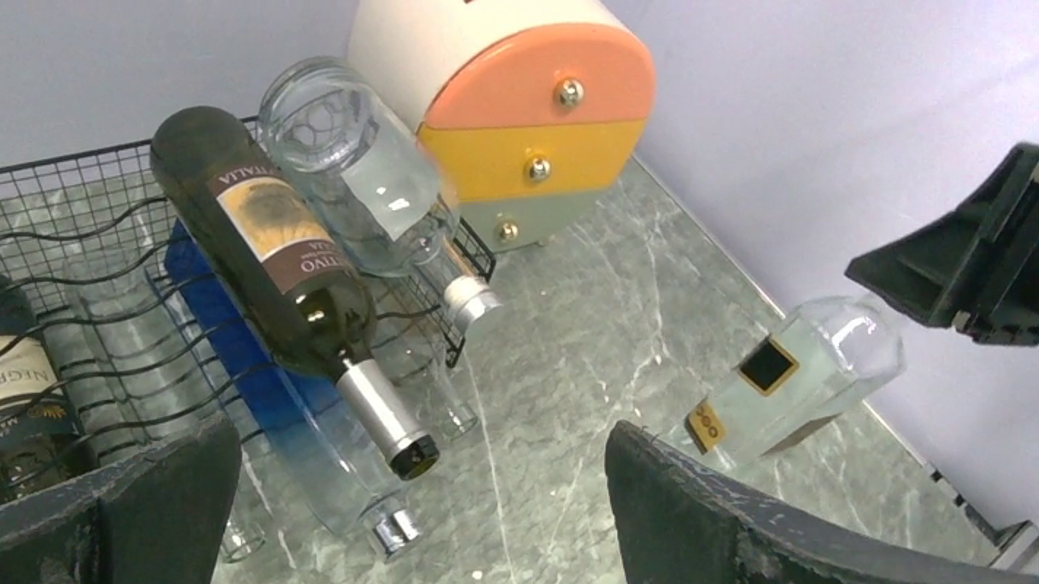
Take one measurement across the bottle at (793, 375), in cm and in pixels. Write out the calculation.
Real size ≈ 17.6 cm
Endpoints: (690, 436), (889, 319)
Apparent size = sqrt((889 - 690)^2 + (436 - 319)^2) = 231 px
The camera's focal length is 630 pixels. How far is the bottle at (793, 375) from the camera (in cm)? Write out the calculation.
Depth = focal length * real size / apparent size = 630 * 17.6 / 231 = 48.0 cm
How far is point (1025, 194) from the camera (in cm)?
29.8
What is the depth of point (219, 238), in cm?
38.7
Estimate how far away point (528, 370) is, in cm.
59.2
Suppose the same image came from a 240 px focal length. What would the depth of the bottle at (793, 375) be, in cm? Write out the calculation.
Depth = focal length * real size / apparent size = 240 * 17.6 / 231 = 18.3 cm
